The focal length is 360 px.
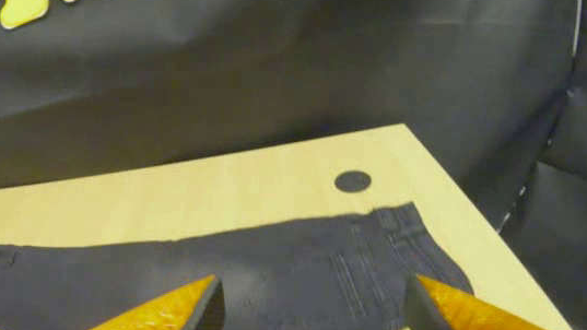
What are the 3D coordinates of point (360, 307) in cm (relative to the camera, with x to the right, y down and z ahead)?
(6.6, 16.7, 32.7)

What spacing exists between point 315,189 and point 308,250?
14.3 centimetres

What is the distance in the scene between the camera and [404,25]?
49.8cm

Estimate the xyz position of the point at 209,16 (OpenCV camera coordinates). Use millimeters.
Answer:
(-129, -248, 469)

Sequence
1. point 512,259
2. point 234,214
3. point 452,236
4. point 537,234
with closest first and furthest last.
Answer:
point 512,259 < point 452,236 < point 234,214 < point 537,234

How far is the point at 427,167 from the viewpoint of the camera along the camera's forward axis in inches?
20.54

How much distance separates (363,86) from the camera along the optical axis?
56.8 centimetres

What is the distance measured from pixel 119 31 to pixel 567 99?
0.860m

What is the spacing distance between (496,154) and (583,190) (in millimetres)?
250

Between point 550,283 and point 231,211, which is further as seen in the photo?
point 550,283

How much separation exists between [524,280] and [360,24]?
0.469 m

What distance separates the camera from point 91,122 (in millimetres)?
554

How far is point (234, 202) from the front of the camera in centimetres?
51.9

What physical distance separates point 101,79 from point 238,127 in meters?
0.261

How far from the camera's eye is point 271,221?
0.473 metres

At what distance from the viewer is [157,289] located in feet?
1.218

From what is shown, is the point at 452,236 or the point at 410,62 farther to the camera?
the point at 410,62

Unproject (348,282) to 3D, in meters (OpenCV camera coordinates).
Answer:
(0.057, 0.143, 0.352)

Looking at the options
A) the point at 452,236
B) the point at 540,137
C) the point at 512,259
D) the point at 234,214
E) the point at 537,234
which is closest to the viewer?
the point at 512,259

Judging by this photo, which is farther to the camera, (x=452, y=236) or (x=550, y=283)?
(x=550, y=283)

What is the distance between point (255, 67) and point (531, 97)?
1.751ft

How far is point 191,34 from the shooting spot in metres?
0.482

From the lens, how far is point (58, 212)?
1.761 ft
